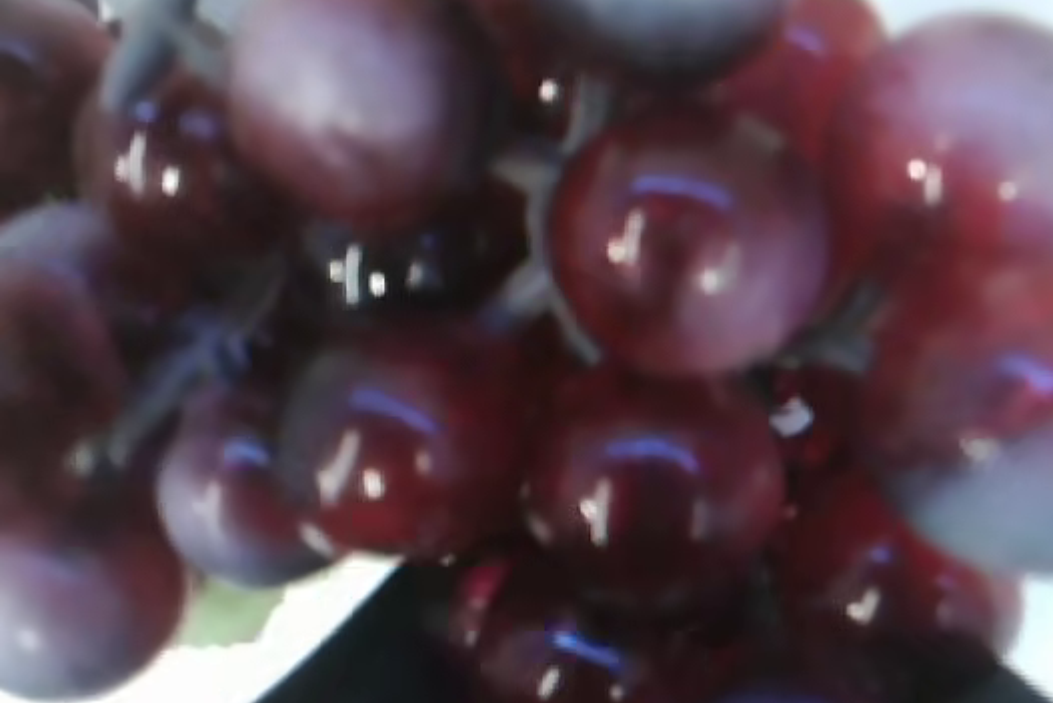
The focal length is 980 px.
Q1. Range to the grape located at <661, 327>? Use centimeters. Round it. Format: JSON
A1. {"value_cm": 8}

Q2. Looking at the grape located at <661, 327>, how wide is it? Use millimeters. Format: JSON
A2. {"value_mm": 26}

